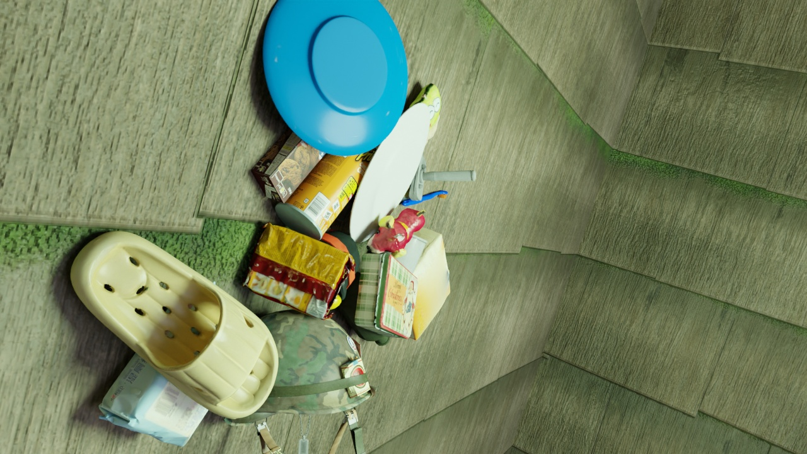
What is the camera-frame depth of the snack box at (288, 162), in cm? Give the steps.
Edge pixels: (309, 145), (265, 196)
True size parallel to the image plane ≈ 8.9 cm
Size in the image = sqrt((309 - 265)^2 + (196 - 145)^2) = 67 px
Focal length ≈ 580 px
Depth = focal length * true size / size in the image = 580 * 8.9 / 67 = 77.0 cm
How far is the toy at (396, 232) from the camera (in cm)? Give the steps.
Edge pixels: (410, 208), (379, 253)
True size parallel to the image plane ≈ 8.9 cm
Size in the image = sqrt((410 - 379)^2 + (253 - 208)^2) = 55 px
Depth = focal length * true size / size in the image = 580 * 8.9 / 55 = 93.9 cm
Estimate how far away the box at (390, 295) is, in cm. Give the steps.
Edge pixels: (386, 252), (386, 335)
True size parallel to the image plane ≈ 13.7 cm
Size in the image = 335 - 252 = 83 px
Depth = focal length * true size / size in the image = 580 * 13.7 / 83 = 95.7 cm
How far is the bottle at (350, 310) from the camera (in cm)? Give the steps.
Edge pixels: (356, 273), (389, 341)
True size parallel to the image plane ≈ 13.5 cm
Size in the image = sqrt((389 - 356)^2 + (341 - 273)^2) = 76 px
Depth = focal length * true size / size in the image = 580 * 13.5 / 76 = 103.0 cm
